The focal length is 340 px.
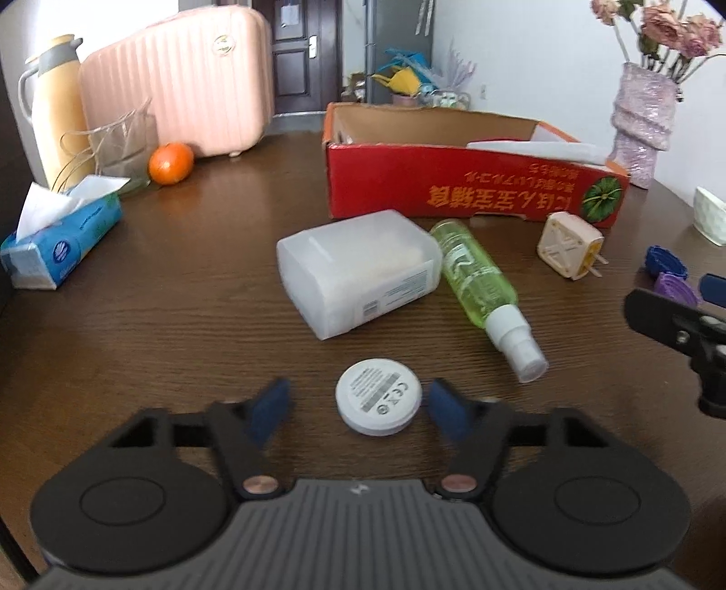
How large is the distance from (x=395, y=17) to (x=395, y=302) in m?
3.075

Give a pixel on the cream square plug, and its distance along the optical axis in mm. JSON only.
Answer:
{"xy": [569, 247], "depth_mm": 229}

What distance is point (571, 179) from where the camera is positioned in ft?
0.888

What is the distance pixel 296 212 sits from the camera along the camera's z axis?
12.28 inches

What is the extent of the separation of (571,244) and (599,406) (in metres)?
0.131

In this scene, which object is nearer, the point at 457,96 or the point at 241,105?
the point at 241,105

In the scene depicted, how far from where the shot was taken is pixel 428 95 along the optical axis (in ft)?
5.848

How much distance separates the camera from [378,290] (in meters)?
0.183

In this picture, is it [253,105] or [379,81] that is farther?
[379,81]

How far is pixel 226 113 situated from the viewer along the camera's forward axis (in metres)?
0.400

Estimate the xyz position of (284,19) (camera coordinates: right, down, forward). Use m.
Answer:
(-1.004, -3.694, 3.201)

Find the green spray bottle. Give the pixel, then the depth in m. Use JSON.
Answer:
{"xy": [481, 290], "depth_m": 0.188}

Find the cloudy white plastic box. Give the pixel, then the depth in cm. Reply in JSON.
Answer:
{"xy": [358, 272], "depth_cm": 18.0}

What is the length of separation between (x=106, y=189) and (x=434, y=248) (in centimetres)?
32.9

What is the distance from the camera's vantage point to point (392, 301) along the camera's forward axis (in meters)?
0.196

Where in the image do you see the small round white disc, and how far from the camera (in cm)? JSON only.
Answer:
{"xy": [379, 397], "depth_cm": 15.6}

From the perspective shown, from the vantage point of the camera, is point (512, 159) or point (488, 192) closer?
point (512, 159)

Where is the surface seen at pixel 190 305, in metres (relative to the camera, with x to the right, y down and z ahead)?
(-0.119, 0.002, 0.217)

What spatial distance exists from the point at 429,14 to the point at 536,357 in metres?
3.159

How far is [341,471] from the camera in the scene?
0.450ft

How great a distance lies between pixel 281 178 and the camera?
37.7 centimetres
